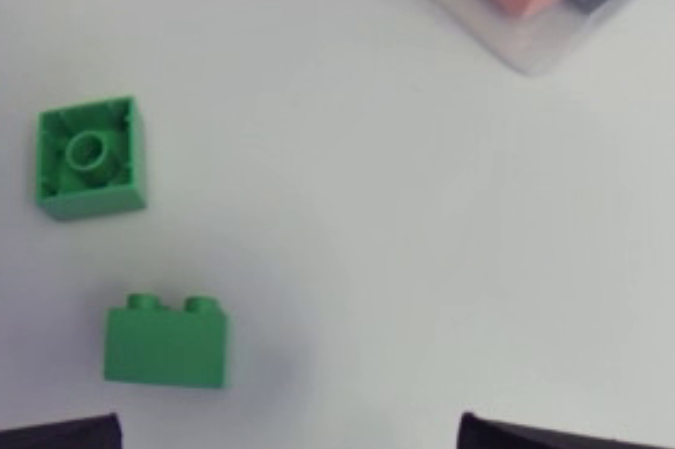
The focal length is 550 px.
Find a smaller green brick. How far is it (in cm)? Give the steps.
Position in the image: (163, 350)
Edge pixels: (105, 338), (224, 343)
Size in the image = √((224 - 105)² + (343 - 338)²) = 119 px
Actual size ≈ 3.1 cm
Depth = focal length × actual size / size in the image = 550 × 3.1 / 119 = 14.3 cm
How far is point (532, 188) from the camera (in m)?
0.185
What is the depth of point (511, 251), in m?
0.180
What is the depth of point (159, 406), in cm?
16.4
